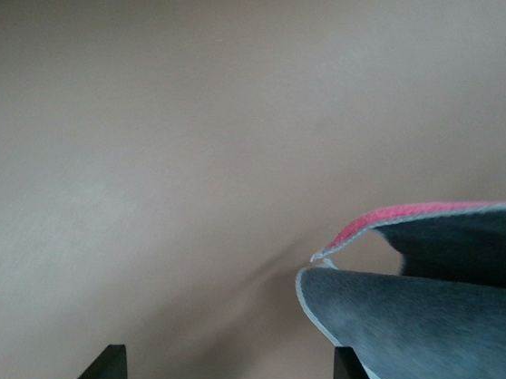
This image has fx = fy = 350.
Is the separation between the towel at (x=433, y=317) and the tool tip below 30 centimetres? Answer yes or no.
Yes
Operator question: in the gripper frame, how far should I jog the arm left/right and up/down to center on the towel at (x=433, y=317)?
15.4 centimetres to the right, then 2.5 centimetres down
